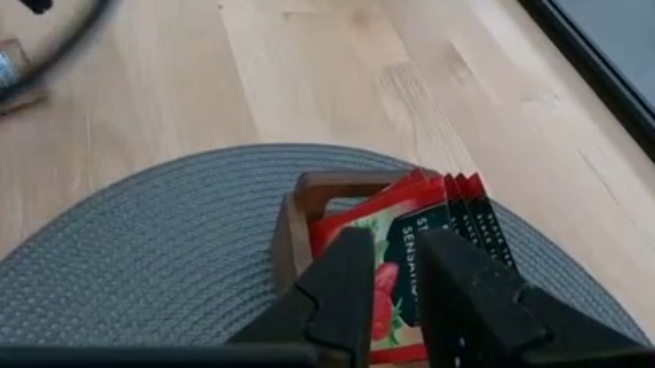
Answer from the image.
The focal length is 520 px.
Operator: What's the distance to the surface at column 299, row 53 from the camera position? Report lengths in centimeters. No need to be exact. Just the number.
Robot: 38
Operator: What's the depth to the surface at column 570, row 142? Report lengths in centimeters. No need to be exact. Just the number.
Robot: 38
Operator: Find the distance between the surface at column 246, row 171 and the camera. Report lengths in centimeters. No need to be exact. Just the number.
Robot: 30
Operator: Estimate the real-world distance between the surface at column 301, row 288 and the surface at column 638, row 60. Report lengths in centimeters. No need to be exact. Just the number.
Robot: 255
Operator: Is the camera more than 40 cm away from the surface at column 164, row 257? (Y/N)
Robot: N
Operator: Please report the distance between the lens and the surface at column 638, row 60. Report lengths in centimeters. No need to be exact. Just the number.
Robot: 217
